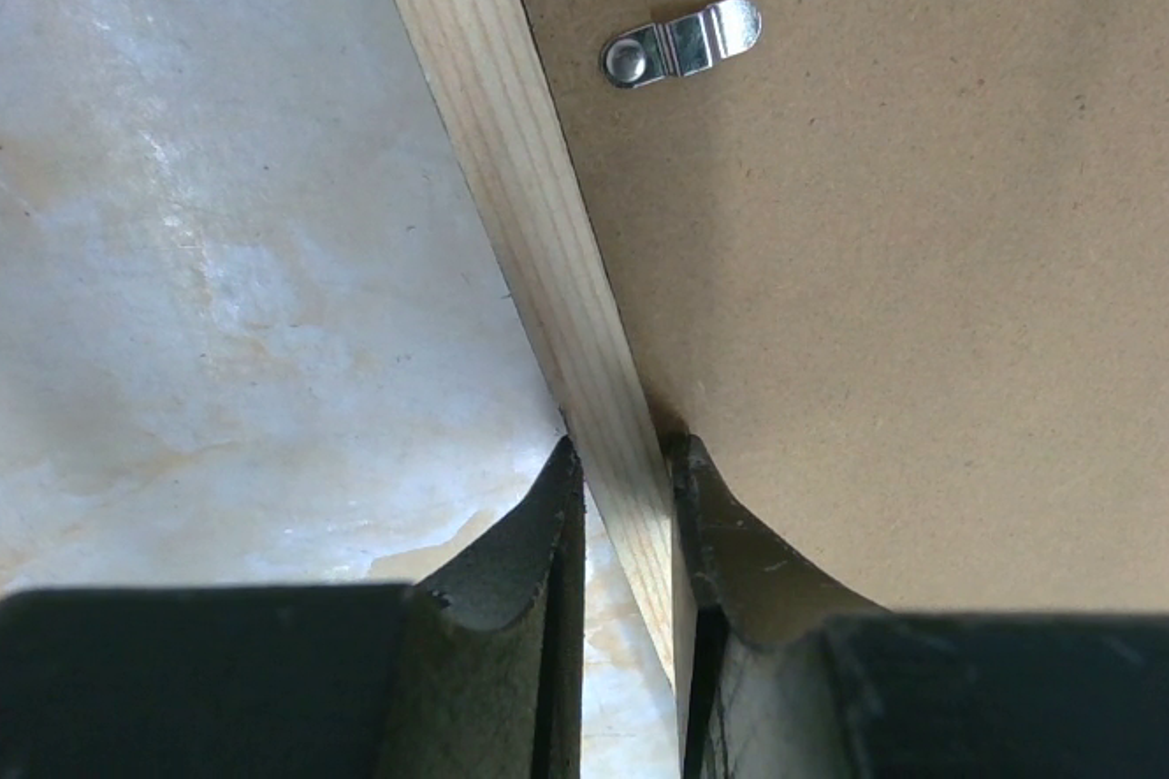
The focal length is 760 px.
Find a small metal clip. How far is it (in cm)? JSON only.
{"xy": [679, 48], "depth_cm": 11.3}
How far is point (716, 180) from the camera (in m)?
0.128
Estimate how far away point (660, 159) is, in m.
0.124
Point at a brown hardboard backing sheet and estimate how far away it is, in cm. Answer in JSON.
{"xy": [980, 225], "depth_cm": 14.1}
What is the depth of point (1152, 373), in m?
0.170
